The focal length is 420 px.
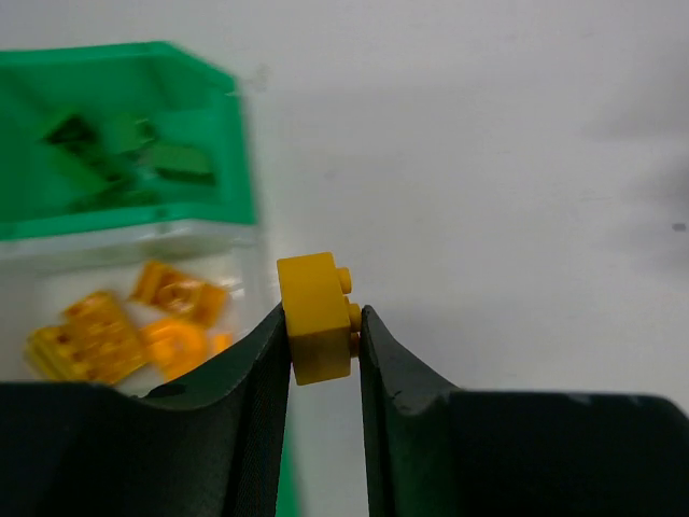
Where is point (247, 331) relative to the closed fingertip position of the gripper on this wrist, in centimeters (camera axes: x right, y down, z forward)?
(-7.0, 3.8, 18.6)

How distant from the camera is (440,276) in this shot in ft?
1.188

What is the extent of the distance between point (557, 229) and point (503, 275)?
67 millimetres

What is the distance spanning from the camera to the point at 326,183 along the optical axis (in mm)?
360

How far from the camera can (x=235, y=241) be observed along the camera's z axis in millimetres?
312

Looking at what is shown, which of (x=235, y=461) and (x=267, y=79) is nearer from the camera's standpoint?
(x=235, y=461)

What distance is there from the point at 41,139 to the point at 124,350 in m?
0.166

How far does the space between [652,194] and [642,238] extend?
4.5 centimetres

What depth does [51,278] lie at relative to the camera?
0.301 metres

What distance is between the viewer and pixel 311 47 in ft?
1.220

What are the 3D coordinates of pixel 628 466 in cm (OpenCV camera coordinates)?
(2.1, 1.5, 3.0)

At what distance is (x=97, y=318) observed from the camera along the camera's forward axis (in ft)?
0.984

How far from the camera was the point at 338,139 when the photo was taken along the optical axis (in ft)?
1.199

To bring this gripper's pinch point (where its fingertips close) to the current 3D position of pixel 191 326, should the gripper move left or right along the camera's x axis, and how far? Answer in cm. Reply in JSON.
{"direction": "left", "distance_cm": 10.9}

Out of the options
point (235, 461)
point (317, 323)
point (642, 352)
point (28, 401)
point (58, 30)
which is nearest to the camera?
point (28, 401)

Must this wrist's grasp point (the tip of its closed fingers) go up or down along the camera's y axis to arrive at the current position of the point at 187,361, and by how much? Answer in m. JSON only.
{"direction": "down", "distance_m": 0.057}

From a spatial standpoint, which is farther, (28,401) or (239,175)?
(239,175)

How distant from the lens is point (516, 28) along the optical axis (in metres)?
0.396

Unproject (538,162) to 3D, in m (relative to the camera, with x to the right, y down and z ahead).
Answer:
(0.179, -0.091, 0.383)

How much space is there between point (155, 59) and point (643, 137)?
431mm

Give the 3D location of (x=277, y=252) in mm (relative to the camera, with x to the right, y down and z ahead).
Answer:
(-54, -7, 346)

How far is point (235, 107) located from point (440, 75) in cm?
18.8

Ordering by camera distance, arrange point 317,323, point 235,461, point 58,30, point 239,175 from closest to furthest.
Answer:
point 235,461
point 317,323
point 239,175
point 58,30

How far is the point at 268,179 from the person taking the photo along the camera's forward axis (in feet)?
1.165

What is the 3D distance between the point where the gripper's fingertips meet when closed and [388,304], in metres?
0.211

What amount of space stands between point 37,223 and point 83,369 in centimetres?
10.5
